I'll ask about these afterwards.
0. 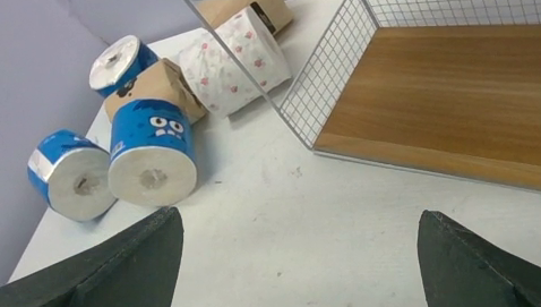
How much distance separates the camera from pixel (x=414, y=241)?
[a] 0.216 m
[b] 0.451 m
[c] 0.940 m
[b]
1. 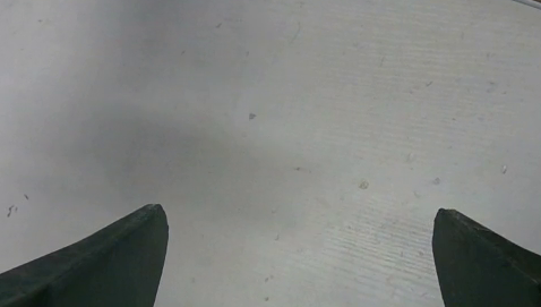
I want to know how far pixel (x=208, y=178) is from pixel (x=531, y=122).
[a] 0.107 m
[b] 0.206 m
[b]
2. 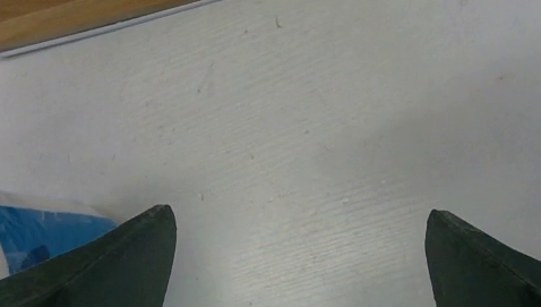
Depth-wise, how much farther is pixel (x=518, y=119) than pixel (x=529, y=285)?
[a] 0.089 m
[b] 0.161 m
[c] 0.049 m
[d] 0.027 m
[b]
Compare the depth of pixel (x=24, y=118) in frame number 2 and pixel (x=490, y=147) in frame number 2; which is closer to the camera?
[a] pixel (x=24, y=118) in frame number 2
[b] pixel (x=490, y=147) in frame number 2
[b]
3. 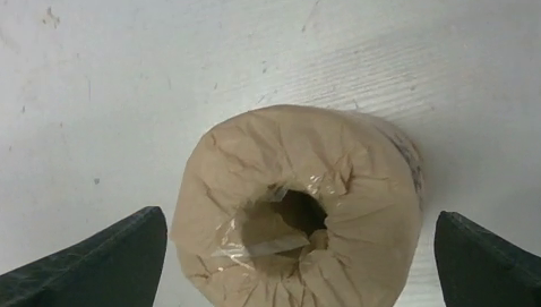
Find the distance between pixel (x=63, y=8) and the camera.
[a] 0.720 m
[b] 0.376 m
[b]
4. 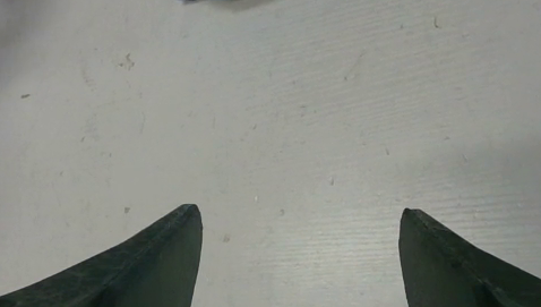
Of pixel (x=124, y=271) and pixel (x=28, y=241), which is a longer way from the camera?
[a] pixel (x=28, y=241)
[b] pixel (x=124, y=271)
[a]
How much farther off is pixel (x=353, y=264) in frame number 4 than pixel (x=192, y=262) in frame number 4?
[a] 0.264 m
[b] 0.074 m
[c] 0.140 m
[c]
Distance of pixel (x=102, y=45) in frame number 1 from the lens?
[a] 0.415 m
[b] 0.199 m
[a]
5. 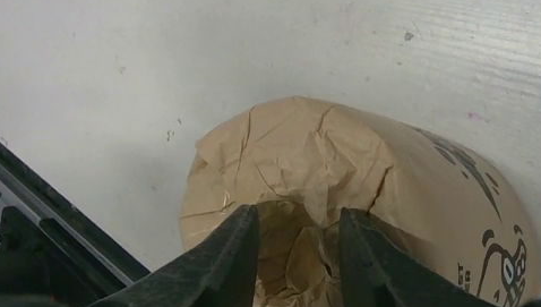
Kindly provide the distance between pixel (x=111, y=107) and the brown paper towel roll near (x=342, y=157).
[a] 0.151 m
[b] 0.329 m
[b]
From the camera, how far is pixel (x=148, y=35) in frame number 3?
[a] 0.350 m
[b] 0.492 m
[a]
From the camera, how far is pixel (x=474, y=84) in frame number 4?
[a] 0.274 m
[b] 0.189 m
[a]
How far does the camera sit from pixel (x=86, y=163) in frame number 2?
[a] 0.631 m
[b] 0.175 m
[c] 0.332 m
[c]
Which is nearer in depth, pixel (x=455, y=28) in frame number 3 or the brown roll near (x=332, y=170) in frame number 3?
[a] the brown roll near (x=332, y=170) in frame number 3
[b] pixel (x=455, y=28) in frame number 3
[a]
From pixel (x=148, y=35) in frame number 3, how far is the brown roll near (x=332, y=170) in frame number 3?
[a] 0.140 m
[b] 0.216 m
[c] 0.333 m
[b]
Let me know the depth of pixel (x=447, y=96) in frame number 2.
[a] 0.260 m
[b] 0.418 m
[a]
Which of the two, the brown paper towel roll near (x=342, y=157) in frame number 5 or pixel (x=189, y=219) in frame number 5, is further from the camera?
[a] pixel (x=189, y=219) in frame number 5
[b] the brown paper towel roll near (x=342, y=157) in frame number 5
[a]
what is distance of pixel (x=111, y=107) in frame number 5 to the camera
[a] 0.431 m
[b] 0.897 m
[a]
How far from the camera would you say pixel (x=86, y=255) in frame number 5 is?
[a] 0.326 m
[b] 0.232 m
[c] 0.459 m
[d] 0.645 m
[c]
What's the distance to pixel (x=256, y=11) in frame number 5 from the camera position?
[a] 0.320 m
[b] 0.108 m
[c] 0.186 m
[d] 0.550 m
[a]
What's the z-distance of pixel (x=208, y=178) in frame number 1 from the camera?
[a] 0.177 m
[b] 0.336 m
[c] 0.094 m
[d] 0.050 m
[b]
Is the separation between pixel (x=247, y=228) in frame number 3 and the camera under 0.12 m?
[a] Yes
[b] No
[b]
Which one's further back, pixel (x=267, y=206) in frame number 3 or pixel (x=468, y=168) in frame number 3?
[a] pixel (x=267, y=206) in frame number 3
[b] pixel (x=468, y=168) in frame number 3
[b]
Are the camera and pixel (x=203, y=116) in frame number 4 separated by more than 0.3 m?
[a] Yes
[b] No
[a]
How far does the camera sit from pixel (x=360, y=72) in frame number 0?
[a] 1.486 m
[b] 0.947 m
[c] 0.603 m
[c]
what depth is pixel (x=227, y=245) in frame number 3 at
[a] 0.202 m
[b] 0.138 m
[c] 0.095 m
[a]
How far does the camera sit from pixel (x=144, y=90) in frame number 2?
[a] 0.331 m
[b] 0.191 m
[a]
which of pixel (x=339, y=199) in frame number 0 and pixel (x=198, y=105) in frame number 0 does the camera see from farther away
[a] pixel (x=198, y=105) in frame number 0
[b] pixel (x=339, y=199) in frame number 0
[a]
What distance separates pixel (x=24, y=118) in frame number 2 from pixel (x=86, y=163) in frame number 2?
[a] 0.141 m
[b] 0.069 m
[b]
